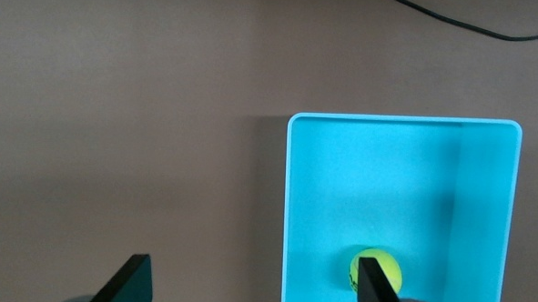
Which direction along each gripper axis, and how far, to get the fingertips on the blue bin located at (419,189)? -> The gripper should go 19.8 cm right, 4.5 cm down and 29.8 cm forward.
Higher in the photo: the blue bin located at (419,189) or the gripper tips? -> In the photo, the blue bin located at (419,189) appears higher than the gripper tips.
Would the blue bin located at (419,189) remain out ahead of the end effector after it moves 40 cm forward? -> nope
